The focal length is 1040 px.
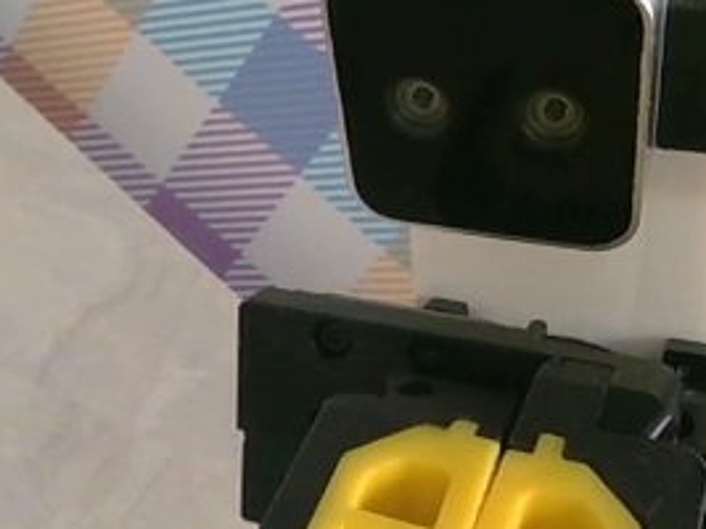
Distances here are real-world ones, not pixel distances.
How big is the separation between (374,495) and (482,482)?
14mm

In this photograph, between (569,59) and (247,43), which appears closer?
(569,59)

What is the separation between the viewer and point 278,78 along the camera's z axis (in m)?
0.804

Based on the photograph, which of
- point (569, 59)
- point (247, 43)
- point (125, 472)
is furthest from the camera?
point (247, 43)

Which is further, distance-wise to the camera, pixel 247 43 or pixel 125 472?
pixel 247 43

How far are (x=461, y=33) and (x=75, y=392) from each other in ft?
1.701

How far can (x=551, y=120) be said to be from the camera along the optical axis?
0.449 ft

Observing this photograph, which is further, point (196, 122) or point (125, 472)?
point (196, 122)

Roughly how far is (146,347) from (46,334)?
0.071 m

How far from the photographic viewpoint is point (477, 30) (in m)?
0.132

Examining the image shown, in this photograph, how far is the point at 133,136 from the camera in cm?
86.6

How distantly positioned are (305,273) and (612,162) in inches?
27.92

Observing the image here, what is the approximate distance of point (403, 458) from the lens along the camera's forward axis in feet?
0.439

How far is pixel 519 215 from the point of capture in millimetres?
149

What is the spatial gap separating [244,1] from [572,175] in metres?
0.692

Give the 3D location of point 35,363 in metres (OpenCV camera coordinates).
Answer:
(-0.185, 0.058, 0.608)

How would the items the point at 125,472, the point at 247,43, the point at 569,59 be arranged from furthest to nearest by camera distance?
1. the point at 247,43
2. the point at 125,472
3. the point at 569,59

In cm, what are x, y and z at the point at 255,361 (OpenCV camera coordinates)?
(-1.6, 1.6, 17.0)

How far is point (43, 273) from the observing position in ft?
2.196

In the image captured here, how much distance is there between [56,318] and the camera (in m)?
0.646

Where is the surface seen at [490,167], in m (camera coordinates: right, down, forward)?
(0.019, -0.014, 0.146)

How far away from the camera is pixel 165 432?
629 mm

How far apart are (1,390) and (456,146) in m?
0.488
